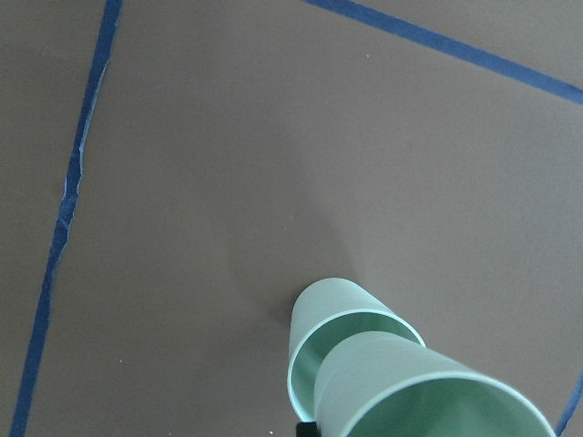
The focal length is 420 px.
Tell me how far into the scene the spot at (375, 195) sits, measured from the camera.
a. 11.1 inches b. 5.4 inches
a.
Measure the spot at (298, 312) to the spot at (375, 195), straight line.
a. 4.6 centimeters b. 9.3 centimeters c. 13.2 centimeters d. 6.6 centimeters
b.
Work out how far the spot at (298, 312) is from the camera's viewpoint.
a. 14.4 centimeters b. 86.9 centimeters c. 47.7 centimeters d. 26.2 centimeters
d.
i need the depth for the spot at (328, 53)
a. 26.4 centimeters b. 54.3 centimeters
a.
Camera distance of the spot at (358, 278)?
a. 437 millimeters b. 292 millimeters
b.
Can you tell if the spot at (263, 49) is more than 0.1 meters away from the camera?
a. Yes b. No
a.
